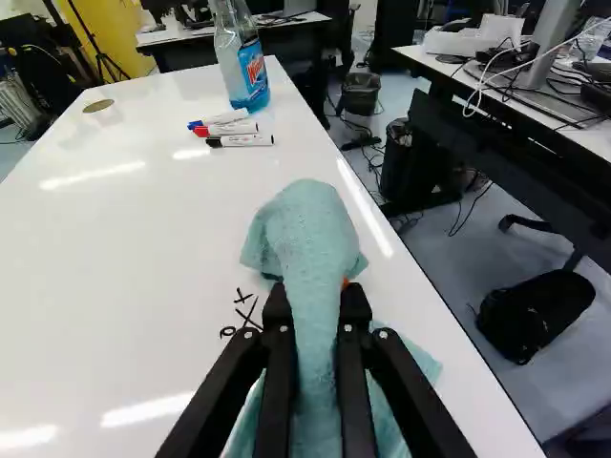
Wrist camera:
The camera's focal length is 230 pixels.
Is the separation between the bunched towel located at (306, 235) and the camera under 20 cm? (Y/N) Y
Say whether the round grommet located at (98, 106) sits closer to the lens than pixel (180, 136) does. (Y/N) N
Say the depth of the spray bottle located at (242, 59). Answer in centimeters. 41.9 cm
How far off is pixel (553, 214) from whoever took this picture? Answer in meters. 0.467 m
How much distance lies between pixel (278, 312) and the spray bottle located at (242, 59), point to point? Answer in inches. 19.2 in
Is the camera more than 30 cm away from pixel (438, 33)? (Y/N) Y
